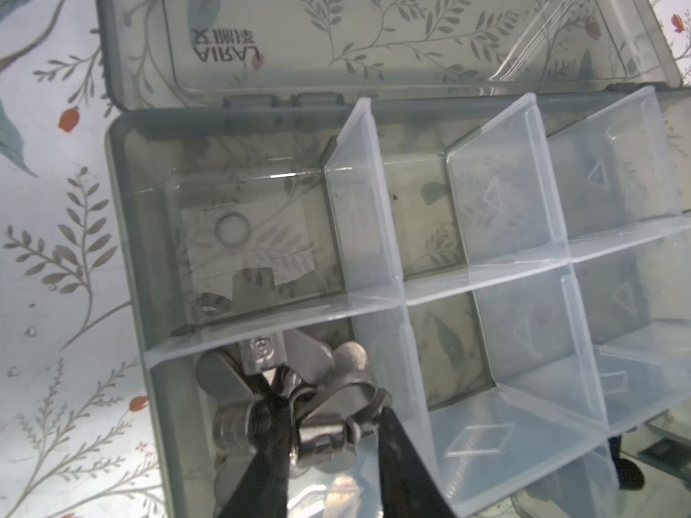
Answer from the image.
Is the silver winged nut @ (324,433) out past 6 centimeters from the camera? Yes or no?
yes

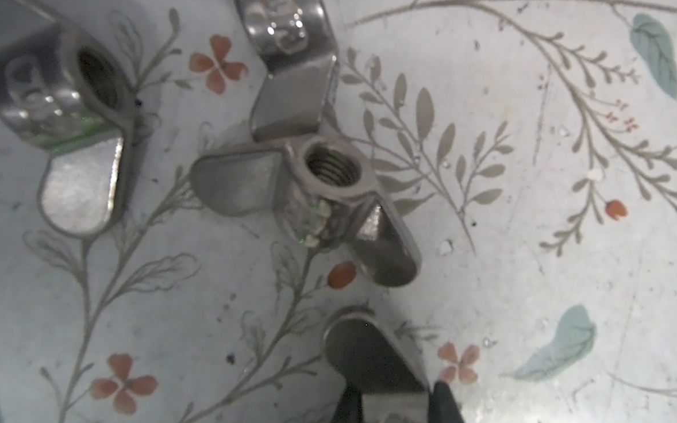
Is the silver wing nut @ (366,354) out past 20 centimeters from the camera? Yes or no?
no

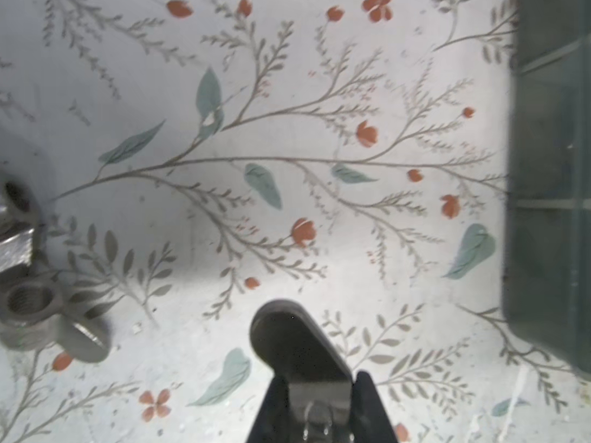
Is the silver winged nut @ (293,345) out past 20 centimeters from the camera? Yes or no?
no

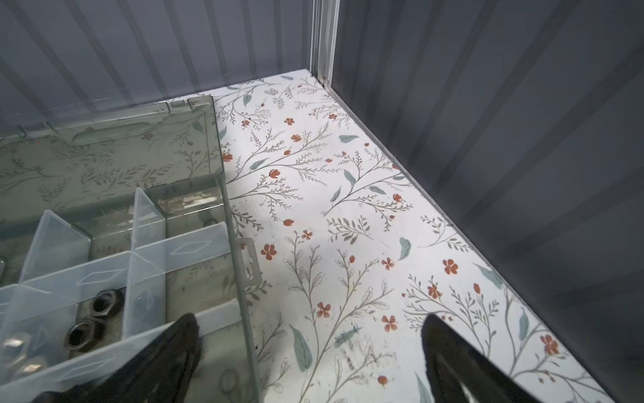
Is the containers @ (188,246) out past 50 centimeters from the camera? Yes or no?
no

